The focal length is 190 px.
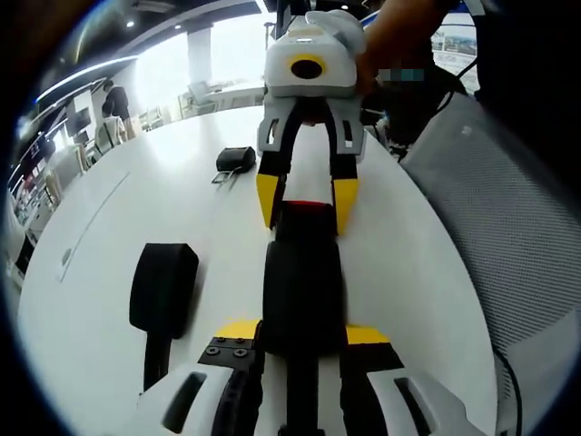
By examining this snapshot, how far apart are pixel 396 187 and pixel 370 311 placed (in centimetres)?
18.0

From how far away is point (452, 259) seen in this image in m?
0.158

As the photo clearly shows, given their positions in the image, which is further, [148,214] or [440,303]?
[148,214]

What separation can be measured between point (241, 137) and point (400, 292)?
0.382 metres

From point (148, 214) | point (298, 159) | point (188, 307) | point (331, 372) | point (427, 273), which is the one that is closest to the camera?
point (331, 372)

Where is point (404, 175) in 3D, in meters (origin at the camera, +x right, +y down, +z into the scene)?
(0.164, -0.089, 0.261)

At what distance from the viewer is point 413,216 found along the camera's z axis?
199 mm

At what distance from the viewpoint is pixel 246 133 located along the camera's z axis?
1.190 feet

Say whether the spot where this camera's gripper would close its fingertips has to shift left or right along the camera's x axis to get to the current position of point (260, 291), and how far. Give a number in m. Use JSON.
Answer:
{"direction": "left", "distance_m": 0.034}

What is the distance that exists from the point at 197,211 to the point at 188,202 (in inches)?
1.08

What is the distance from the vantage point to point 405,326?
118mm

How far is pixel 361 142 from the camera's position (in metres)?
0.153

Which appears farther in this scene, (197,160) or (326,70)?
(197,160)

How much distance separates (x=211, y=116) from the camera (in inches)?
20.97

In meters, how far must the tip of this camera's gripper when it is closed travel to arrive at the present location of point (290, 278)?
0.031

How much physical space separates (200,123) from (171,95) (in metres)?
4.133

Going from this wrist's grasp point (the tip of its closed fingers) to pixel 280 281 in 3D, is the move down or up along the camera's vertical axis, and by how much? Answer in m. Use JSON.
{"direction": "up", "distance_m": 0.027}

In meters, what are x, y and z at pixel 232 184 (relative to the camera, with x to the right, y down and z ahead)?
(-0.086, -0.061, 0.232)

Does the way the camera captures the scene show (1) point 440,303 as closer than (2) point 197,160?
Yes

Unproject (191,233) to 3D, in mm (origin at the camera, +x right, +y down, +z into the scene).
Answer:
(-112, 1, 176)

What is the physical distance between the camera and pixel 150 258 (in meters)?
0.119

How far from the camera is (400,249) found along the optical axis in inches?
6.58

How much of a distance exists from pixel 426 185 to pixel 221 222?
0.284m

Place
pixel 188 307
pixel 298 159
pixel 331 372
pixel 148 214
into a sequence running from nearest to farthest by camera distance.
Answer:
1. pixel 331 372
2. pixel 188 307
3. pixel 148 214
4. pixel 298 159

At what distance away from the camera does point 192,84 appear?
57.36 inches

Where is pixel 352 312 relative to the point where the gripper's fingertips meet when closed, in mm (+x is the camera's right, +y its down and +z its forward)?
(35, 0, 13)

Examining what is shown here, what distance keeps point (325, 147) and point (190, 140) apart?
325 millimetres
